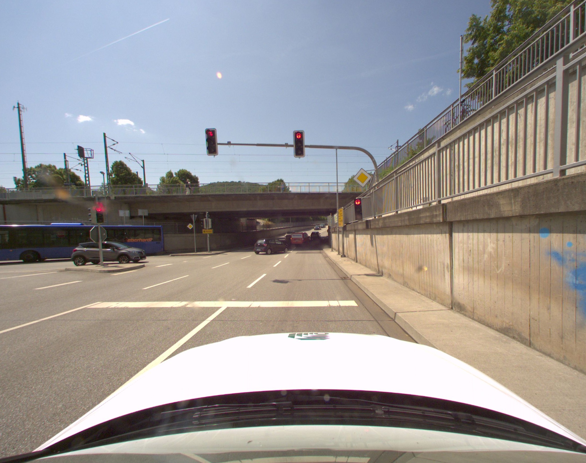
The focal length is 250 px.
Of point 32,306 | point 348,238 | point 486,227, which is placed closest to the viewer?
point 486,227

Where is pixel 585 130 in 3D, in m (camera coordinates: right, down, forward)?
(2.83, -0.97, 2.29)

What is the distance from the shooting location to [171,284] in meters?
8.73

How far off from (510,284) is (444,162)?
8.36 feet

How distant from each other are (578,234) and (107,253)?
21028mm

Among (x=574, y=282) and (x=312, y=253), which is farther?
(x=312, y=253)

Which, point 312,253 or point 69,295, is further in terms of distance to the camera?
point 312,253

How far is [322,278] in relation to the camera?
9.54 m

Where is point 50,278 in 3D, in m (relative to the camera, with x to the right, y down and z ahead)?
(-10.34, 2.00, 11.14)

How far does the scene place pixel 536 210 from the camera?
2.60 metres

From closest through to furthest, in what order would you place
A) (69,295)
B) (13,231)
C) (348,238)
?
(69,295) → (348,238) → (13,231)

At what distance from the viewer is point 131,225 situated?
25.0 m

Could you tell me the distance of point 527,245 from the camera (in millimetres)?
2843

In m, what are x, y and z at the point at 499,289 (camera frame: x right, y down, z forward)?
(2.86, 0.80, 3.29)

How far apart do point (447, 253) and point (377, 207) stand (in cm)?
581

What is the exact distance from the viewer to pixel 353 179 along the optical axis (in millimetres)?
10209

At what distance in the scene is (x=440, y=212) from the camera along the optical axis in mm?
4494

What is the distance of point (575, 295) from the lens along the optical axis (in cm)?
229

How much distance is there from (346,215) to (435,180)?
11973 mm

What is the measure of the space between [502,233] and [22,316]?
28.7ft

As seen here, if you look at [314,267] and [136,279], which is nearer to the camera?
[136,279]

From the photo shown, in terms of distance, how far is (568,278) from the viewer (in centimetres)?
237

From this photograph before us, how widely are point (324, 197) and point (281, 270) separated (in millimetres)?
20121
